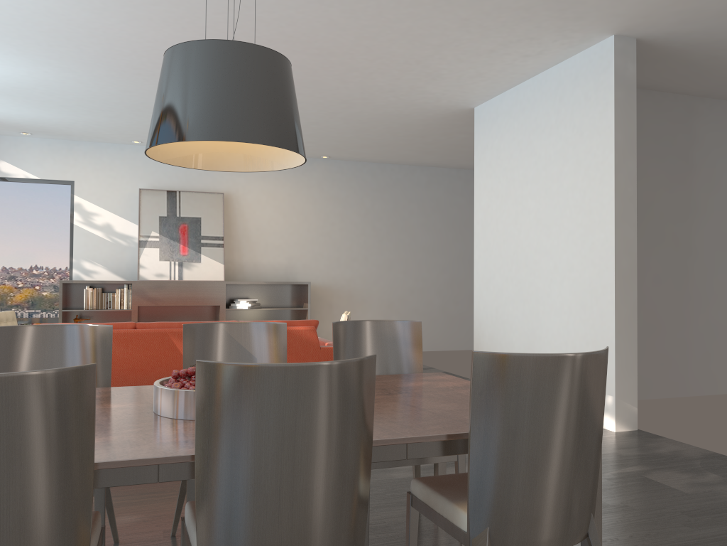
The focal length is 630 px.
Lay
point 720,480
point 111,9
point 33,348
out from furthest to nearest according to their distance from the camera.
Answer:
point 111,9 → point 720,480 → point 33,348

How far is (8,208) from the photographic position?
8738mm

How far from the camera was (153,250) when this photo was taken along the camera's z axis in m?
9.00

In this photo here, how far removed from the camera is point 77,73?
6052 millimetres

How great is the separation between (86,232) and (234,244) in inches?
82.6

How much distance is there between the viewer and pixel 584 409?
1794 mm

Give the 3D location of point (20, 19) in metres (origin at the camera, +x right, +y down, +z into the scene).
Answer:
(-2.62, -1.89, 4.81)

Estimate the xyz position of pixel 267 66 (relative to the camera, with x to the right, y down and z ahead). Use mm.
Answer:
(-322, -671, 2104)

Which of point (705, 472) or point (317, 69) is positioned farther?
point (317, 69)

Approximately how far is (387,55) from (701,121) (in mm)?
3584

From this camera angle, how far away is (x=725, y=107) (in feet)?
22.3

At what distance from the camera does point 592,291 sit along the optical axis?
205 inches

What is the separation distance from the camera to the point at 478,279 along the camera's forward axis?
6.99m

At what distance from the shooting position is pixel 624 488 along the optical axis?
3588 millimetres

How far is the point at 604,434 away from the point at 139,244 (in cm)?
670

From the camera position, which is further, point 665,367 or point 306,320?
point 665,367

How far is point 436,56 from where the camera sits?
18.1 feet

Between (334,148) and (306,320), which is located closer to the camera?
(306,320)

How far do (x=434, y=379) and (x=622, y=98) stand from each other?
10.9 ft

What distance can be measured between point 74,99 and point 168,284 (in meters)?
2.78

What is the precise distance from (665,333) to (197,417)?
6035 mm

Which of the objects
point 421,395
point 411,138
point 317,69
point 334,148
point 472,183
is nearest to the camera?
point 421,395

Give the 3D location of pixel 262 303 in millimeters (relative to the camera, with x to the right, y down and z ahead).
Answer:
(-1549, 557, 9641)
